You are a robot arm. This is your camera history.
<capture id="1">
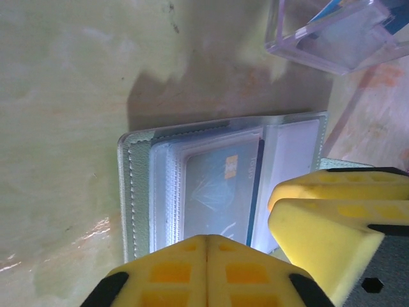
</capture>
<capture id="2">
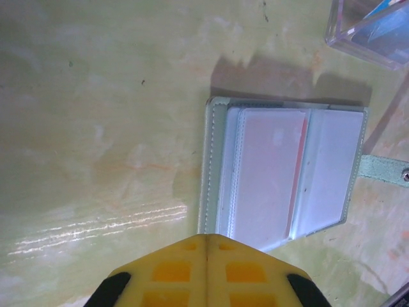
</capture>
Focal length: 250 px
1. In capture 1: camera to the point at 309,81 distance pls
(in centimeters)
16.9
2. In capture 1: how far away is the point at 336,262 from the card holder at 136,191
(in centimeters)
7.4
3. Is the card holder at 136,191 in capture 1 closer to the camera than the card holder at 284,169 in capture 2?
Yes
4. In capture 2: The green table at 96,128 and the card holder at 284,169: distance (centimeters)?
11.2
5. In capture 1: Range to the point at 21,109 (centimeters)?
7.1
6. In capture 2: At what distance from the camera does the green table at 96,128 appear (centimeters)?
10.4
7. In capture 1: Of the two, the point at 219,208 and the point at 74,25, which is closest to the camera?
point at 74,25
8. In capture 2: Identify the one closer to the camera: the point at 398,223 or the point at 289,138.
point at 289,138
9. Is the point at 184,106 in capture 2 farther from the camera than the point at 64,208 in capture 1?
Yes
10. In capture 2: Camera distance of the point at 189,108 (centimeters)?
12.5
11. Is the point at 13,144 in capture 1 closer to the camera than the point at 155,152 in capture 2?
Yes
